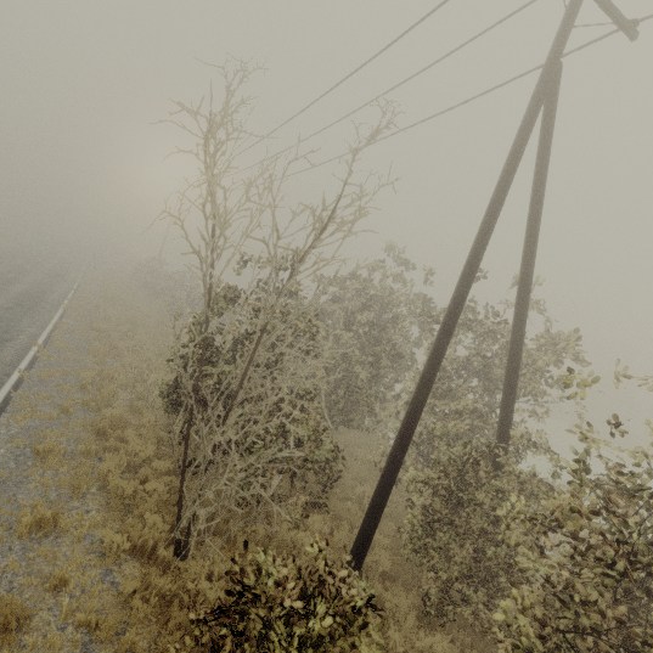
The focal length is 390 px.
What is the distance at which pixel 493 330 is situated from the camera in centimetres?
1108

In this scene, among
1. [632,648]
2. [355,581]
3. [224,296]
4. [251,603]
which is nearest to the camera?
[251,603]

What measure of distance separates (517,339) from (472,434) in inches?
187

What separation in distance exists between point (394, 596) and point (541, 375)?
631cm

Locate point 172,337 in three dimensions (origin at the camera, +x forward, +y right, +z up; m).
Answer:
(22.64, -9.21, -0.60)

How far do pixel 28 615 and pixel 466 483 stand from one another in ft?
24.3

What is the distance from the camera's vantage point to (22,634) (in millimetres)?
5218

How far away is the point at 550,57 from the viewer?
6.72 metres

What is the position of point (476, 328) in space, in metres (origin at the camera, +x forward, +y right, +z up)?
(11.54, 4.27, -0.03)

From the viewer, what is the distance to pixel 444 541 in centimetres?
770

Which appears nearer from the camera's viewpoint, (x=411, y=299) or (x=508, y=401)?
(x=508, y=401)

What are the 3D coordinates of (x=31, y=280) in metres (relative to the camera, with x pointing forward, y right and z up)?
(24.80, -19.92, 3.14)

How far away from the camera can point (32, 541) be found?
259 inches

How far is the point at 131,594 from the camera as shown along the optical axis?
21.0ft

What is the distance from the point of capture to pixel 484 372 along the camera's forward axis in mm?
11598

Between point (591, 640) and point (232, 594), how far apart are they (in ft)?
13.7

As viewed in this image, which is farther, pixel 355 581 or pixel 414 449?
pixel 414 449

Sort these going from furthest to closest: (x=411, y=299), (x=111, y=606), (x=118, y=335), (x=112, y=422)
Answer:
(x=118, y=335)
(x=411, y=299)
(x=112, y=422)
(x=111, y=606)

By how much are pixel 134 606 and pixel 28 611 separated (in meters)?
1.37

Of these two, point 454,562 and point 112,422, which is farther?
point 112,422

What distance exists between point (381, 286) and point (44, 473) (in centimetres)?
1121

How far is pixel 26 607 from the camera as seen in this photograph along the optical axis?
5131mm
